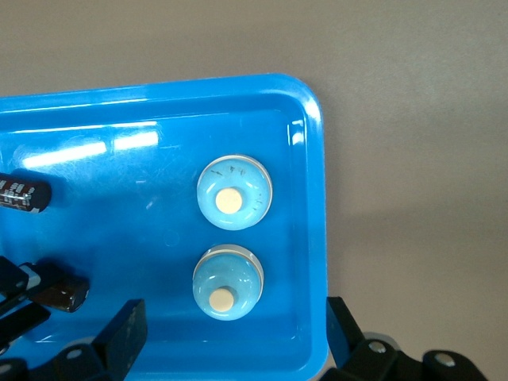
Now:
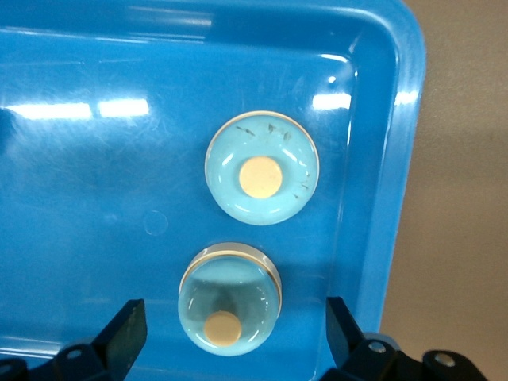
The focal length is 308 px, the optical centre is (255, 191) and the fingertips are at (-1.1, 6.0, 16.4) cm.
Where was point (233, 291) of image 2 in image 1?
[225, 276]
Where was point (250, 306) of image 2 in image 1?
[238, 284]
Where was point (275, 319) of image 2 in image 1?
[257, 291]
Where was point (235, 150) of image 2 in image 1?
[211, 186]
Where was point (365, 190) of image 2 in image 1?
[302, 196]
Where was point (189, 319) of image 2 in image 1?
[200, 298]
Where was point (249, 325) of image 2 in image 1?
[239, 296]
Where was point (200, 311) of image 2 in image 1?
[206, 291]
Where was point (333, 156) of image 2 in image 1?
[282, 176]
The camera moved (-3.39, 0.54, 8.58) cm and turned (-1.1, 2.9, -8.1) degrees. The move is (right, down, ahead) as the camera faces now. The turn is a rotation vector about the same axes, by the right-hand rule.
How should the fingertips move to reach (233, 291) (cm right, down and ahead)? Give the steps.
In image 1: (225, 276)
Lens distortion: small
With the camera's turn undone = (225, 276) rotated by (1.1, -2.9, 8.1) degrees = (198, 264)
Shift in x = 198 - 233 = -35 px
Pixels from centre = 198 - 255 = -57 px
Depth = (focal length · move right - pixels from centre · move ahead) / shift = (308 · (-3.39) - (-57) · 8.58) / (-35) = (-1044.12 - (-489.06)) / (-35) = -555.06 / (-35) = 15.9 cm
Right of the camera = (x - centre x) · depth / focal length = (233 - 255) · 15.9 / 308 = -1.1 cm
Down from the camera = (y - centre y) · depth / focal length = (291 - 191) · 15.9 / 308 = 5.2 cm
Offset = (right, down, depth) - fingertips = (-1.1, 5.2, 15.9) - (-1.1, 6.0, 16.4) = (0.0, -0.8, -0.5) cm
Would closing now pinch that exact spot? yes
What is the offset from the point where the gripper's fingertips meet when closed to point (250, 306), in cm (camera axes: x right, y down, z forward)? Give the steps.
In image 1: (238, 284)
Lens distortion: small
With the camera's turn undone = (238, 284) rotated by (1.1, -2.9, 8.1) degrees = (210, 274)
Shift in x = 210 - 250 = -40 px
Pixels from centre = 210 - 255 = -45 px
Depth = (focal length · move right - pixels from centre · move ahead) / shift = (308 · (-3.39) - (-45) · 8.58) / (-40) = (-1044.12 - (-386.1)) / (-40) = -658.02 / (-40) = 16.5 cm
Right of the camera = (x - centre x) · depth / focal length = (250 - 255) · 16.5 / 308 = -0.3 cm
Down from the camera = (y - centre y) · depth / focal length = (306 - 191) · 16.5 / 308 = 6.2 cm
Offset = (right, down, depth) - fingertips = (-0.3, 6.2, 16.5) - (-1.1, 6.0, 16.4) = (0.8, 0.2, 0.1) cm
Would closing now pinch that exact spot? yes
